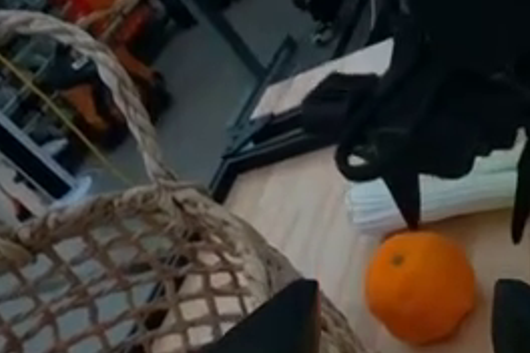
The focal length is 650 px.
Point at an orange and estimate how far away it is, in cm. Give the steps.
Position in the image: (422, 289)
Endpoints: (420, 231), (420, 343)
Size in the image = 343 - 231 = 112 px
Real size ≈ 7.6 cm
Distance = focal length · real size / size in the image = 650 · 7.6 / 112 = 44.1 cm
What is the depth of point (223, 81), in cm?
356.2
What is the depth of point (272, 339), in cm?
8.0
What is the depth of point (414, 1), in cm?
24.4
